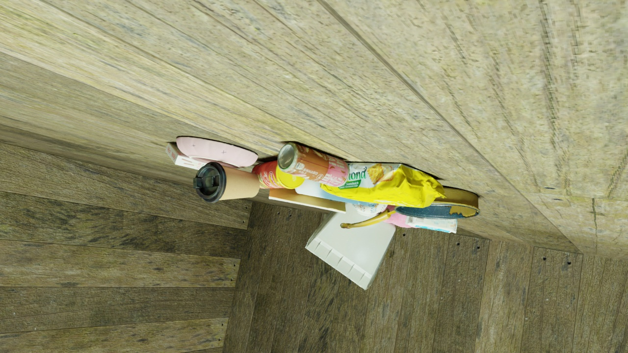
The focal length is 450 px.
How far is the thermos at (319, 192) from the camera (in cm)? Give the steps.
Edges: (295, 188), (375, 203)
Physical size across the line of sight: about 20.4 cm
Size in the image = sqrt((375 - 295)^2 + (203 - 188)^2) = 81 px
Distance from the camera = focal length * physical size / size in the image = 450 * 20.4 / 81 = 113.3 cm
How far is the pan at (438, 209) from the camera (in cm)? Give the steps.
Edges: (341, 223), (479, 212)
Physical size across the line of sight: about 34.4 cm
Size in the image = sqrt((479 - 341)^2 + (223 - 212)^2) = 138 px
Distance from the camera = focal length * physical size / size in the image = 450 * 34.4 / 138 = 112.2 cm
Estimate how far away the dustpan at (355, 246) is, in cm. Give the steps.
Edges: (319, 225), (381, 262)
Physical size across the line of sight: about 22.2 cm
Size in the image = sqrt((381 - 319)^2 + (262 - 225)^2) = 72 px
Distance from the camera = focal length * physical size / size in the image = 450 * 22.2 / 72 = 138.8 cm
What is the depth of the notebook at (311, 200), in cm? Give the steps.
Edges: (269, 192), (345, 206)
Physical size across the line of sight: about 21.1 cm
Size in the image = sqrt((345 - 269)^2 + (206 - 192)^2) = 77 px
Distance from the camera = focal length * physical size / size in the image = 450 * 21.1 / 77 = 123.3 cm
